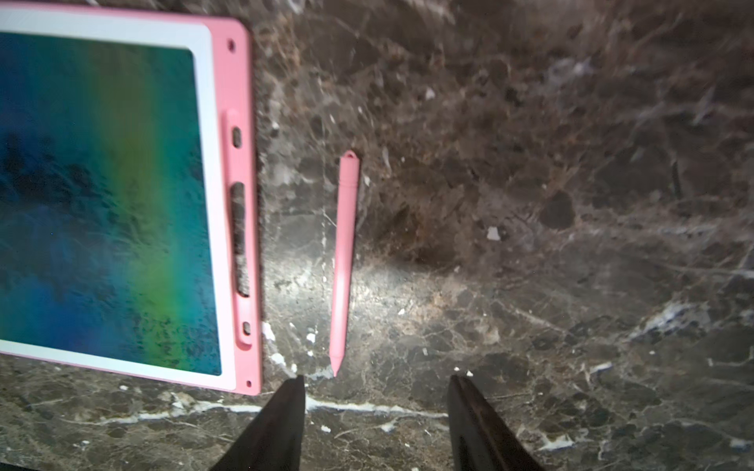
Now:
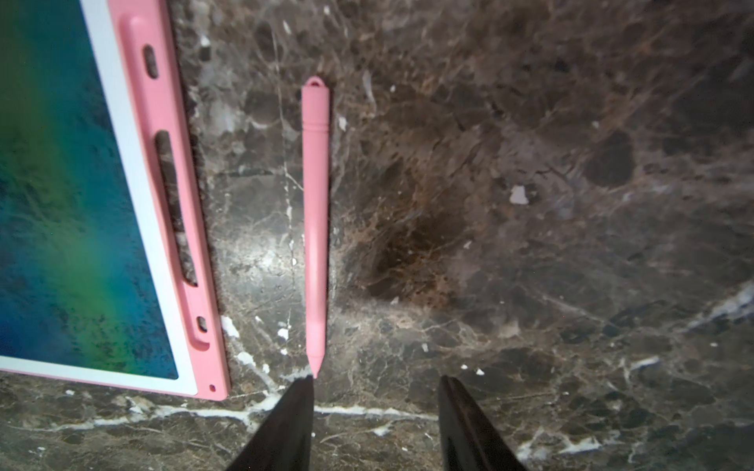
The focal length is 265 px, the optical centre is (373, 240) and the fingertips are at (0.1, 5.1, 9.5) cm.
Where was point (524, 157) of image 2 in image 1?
[496, 207]
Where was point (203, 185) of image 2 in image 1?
[261, 220]
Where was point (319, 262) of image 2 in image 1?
[344, 281]
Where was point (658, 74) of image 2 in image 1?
[583, 156]
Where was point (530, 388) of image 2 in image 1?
[511, 389]
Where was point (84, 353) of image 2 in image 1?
[146, 350]
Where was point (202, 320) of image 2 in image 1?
[246, 325]
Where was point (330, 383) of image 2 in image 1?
[346, 382]
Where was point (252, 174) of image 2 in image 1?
[299, 213]
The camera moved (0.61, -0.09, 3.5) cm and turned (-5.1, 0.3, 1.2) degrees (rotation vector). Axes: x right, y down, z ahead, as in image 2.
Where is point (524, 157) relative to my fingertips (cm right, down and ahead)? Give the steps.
Same point in image 1: (496, 207)
Lens distortion: small
Without the rotation = (496, 207) rotated by (5.1, -0.3, -1.2) degrees = (495, 180)
Shift in x = 495 - 524 = -29 px
Pixels from centre = 495 - 373 = 122 px
Depth = (focal length * move right - pixels from centre * move ahead) / shift = (265 * 0.61 - 122 * 3.5) / (-29) = (161.65 - 427) / (-29) = -265.35 / (-29) = 9.2 cm
Right of the camera: about 5.2 cm
Down from the camera: about -2.7 cm
Offset = (right, down, depth) - fingertips = (5.2, -2.7, 9.2) - (0.1, 5.1, 9.5) = (5.1, -7.8, -0.3) cm
Between the fingers? no
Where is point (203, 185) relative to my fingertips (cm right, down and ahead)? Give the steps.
Same point in image 1: (261, 220)
Lens distortion: small
Without the rotation = (261, 220) rotated by (5.1, -0.3, -1.2) degrees = (258, 198)
Shift in x = 258 - 203 = 55 px
Pixels from centre = 258 - 373 = -115 px
Depth = (focal length * move right - pixels from centre * move ahead) / shift = (265 * 0.61 - (-115) * 3.5) / 55 = (161.65 - (-402.5)) / 55 = 564.15 / 55 = 10.3 cm
Right of the camera = (x - centre x) * depth / focal length = (203 - 373) * 10.3 / 265 = -6.6 cm
Down from the camera = (y - centre y) * depth / focal length = (185 - 240) * 10.3 / 265 = -2.1 cm
Offset = (right, down, depth) - fingertips = (-6.6, -2.1, 10.3) - (0.1, 5.1, 9.5) = (-6.7, -7.2, 0.8) cm
Between the fingers? no
